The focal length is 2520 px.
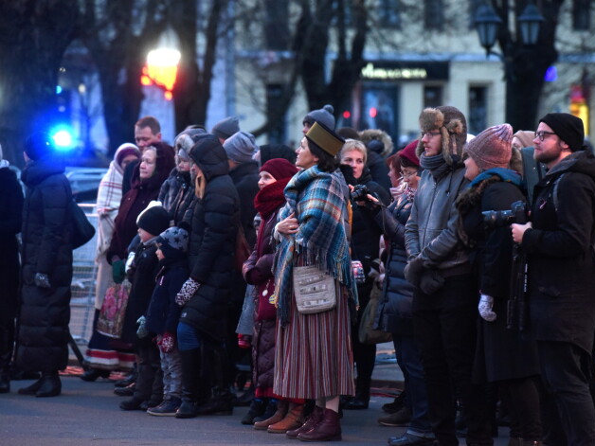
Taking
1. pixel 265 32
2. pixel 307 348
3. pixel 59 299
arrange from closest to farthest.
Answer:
1. pixel 307 348
2. pixel 59 299
3. pixel 265 32

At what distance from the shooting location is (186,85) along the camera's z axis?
56250mm

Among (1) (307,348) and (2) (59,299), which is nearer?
(1) (307,348)

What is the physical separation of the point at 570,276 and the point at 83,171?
22987 mm

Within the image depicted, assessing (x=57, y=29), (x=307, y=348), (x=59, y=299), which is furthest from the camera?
(x=57, y=29)

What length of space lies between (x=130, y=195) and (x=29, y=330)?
5.98 ft

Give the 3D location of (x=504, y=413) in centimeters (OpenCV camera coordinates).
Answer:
(152, 140, 1845)

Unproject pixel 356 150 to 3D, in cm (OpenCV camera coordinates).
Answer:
(47, -57, 1978)

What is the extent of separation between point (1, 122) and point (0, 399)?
52.2 feet

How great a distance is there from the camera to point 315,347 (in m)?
16.8

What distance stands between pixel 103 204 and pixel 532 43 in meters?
19.8

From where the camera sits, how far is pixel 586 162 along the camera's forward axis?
13734 mm

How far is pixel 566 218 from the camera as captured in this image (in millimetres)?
13547

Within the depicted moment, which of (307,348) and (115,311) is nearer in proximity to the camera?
(307,348)

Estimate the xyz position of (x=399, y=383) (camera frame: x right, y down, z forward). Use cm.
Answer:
(91, 144, 2250)

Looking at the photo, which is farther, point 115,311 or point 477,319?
point 115,311

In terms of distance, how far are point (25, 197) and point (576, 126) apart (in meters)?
8.59

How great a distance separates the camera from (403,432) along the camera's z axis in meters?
17.9

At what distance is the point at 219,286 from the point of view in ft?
61.0

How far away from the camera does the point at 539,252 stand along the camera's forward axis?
13.6m

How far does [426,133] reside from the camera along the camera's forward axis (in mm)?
15773

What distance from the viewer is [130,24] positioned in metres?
57.2

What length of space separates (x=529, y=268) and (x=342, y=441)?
10.9 ft
